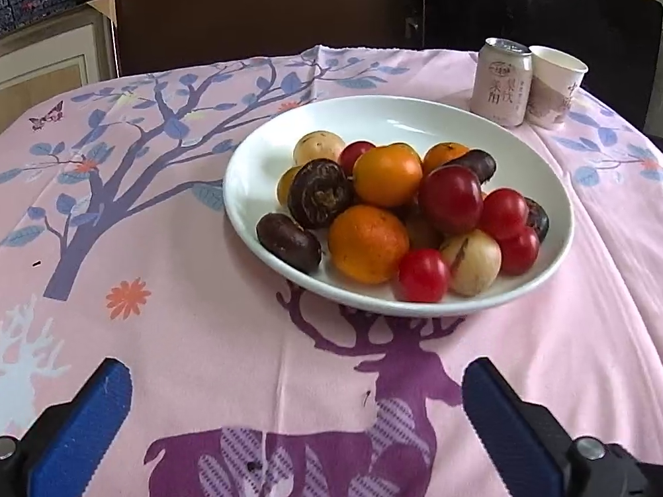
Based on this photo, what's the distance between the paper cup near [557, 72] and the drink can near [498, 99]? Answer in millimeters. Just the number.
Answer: 79
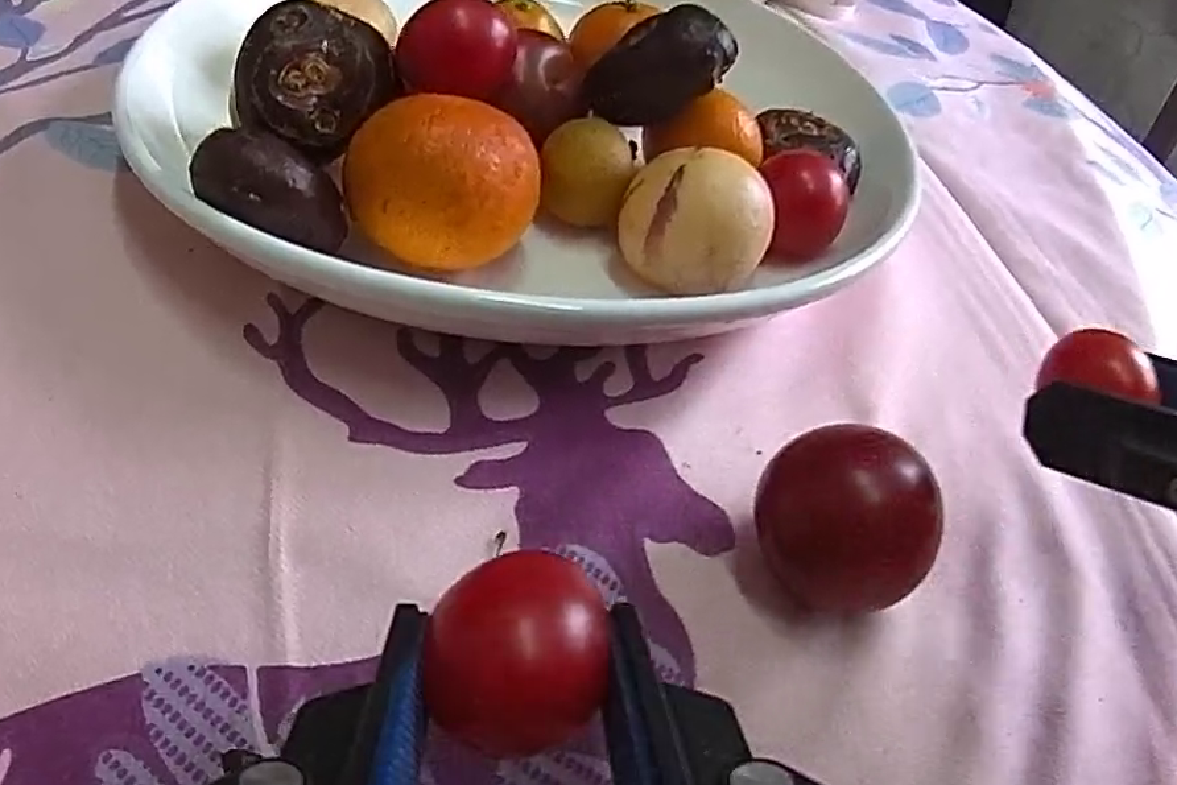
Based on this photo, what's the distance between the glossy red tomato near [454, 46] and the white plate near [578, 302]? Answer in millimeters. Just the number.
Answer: 81
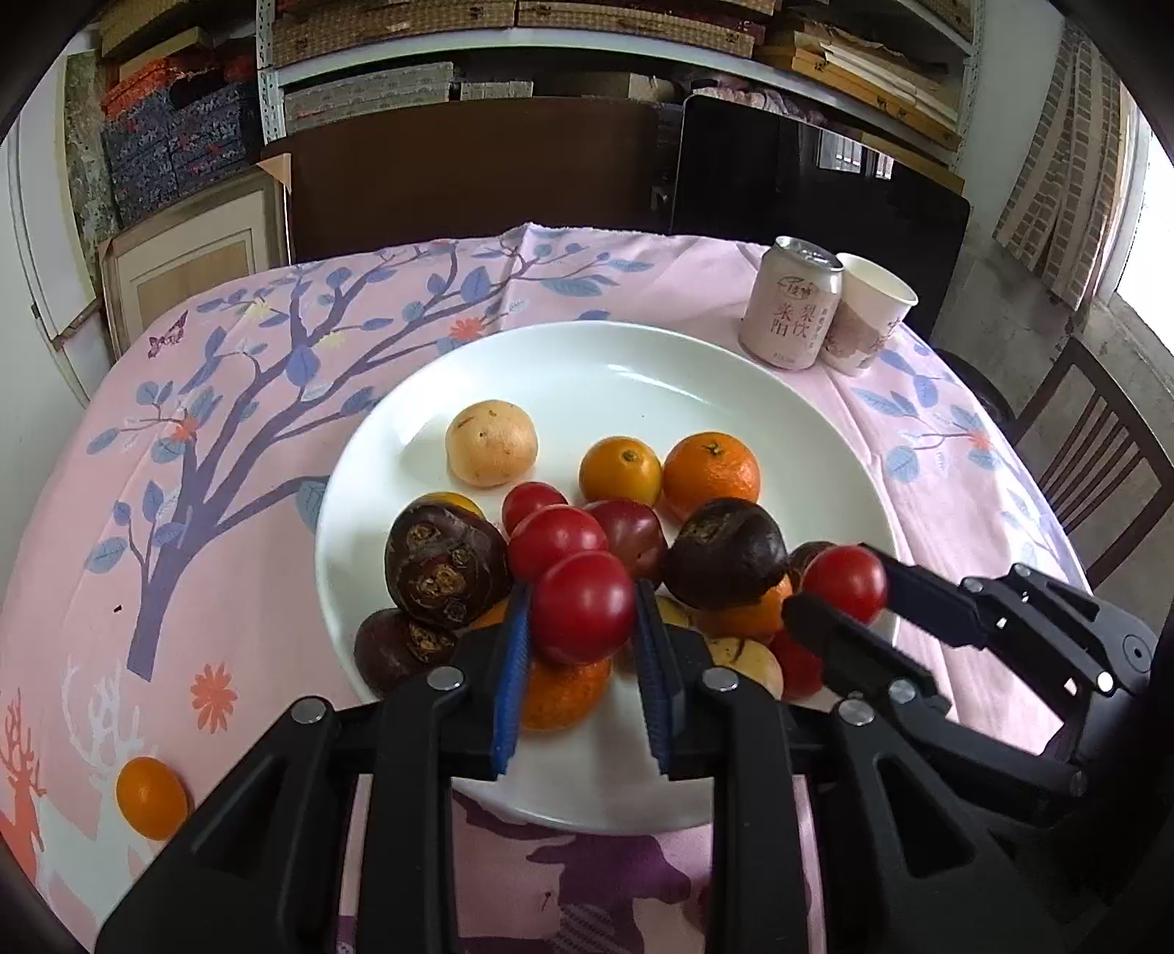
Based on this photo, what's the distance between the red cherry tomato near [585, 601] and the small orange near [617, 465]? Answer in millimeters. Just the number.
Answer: 83
